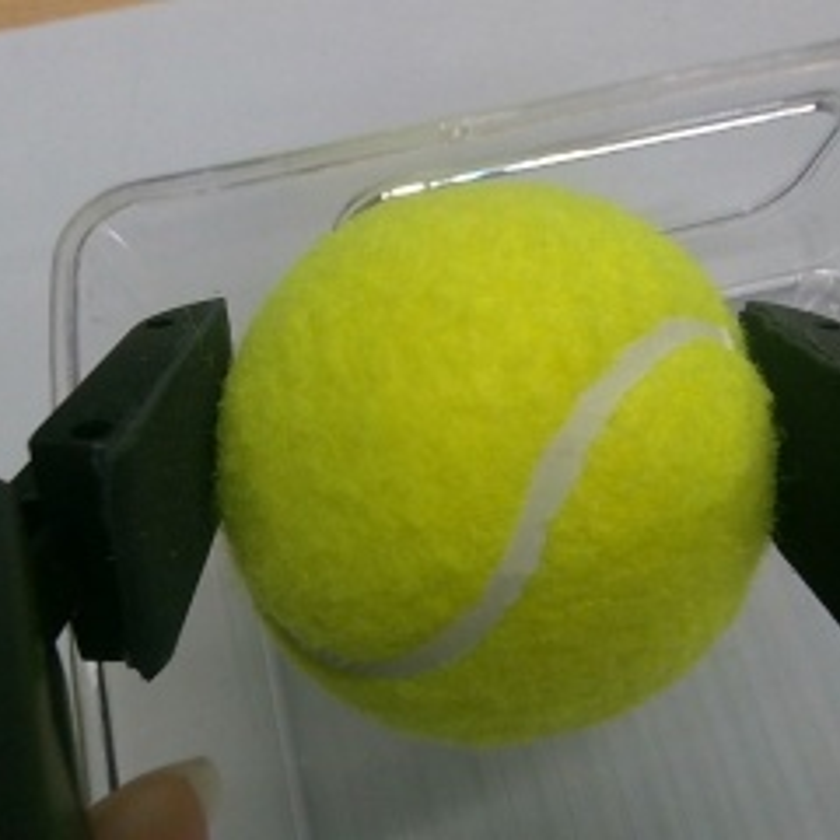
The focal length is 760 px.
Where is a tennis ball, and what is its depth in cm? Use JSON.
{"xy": [498, 432], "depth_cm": 7.5}
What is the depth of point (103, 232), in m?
0.102
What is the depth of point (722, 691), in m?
0.143
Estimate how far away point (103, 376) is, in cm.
8.6
